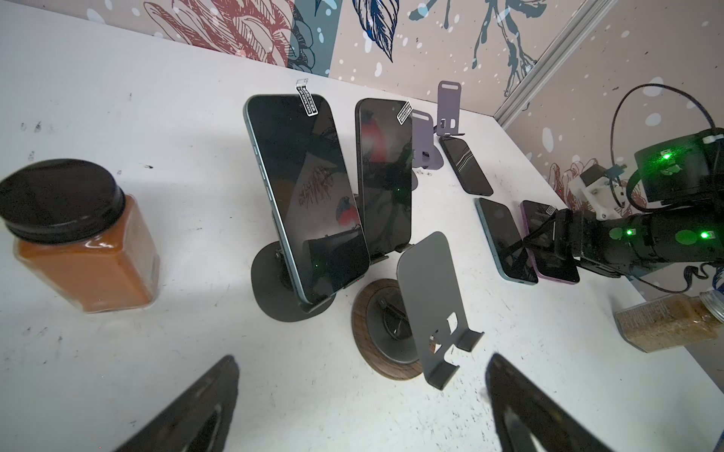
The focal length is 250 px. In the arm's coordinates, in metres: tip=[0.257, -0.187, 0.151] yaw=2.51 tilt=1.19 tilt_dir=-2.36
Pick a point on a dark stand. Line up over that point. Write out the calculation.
Dark stand: at (280, 303)
Where the gripper would land: (290, 410)
Error right in the picture ≈ -0.023 m
Error up in the picture ≈ 0.075 m
Picture right, in the arm's axes = (cos(yaw), sin(yaw)) = (cos(2.51), sin(2.51)) = (-0.807, 0.590)
Picture up, in the arm's axes = (-sin(yaw), cos(yaw)) = (-0.590, -0.807)
Move = error right × picture right + error up × picture up = -0.023 × (-0.807, 0.590) + 0.075 × (-0.590, -0.807) = (-0.026, -0.074) m
New position = tip + move = (0.257, -0.187) + (-0.026, -0.074) = (0.231, -0.261) m
Length of the move = √((-0.026)² + (-0.074)²) = 0.078 m
Lined up already (within 0.02 m)? 0.078 ≥ 0.02, so no
